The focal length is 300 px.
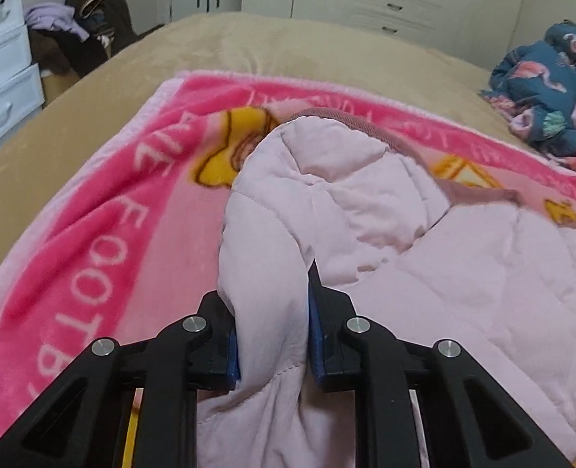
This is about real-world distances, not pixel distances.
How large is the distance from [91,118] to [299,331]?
50.6cm

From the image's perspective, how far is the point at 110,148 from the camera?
331 mm

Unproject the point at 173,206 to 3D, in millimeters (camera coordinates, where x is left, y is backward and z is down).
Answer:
(119, -297, -27)

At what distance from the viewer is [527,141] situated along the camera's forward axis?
61.0 centimetres

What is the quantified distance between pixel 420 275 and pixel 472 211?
0.300 ft

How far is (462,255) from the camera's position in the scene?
7.46 inches

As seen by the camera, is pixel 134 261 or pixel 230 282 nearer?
pixel 230 282

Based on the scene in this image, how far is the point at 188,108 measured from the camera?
396 millimetres

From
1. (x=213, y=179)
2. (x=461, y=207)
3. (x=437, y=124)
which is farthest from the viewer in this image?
(x=437, y=124)

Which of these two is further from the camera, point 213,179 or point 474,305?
point 213,179

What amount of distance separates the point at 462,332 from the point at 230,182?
27.5cm

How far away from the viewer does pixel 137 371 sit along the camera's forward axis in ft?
0.211

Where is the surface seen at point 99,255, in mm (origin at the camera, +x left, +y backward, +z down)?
(176, -241, 25)

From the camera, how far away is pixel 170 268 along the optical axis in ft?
0.826

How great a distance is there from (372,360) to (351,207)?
0.120 meters

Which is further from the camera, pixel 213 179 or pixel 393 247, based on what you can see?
pixel 213 179

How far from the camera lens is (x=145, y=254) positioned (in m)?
0.255

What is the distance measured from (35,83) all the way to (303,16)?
1.967 meters

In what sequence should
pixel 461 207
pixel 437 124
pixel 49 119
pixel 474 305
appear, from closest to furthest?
pixel 474 305, pixel 461 207, pixel 49 119, pixel 437 124

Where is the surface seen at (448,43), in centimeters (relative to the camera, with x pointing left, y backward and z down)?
(-142.2, -192.1, -157.5)

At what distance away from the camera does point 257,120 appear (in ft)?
1.275

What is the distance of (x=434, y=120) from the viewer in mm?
523

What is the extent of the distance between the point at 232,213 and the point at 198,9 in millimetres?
3249
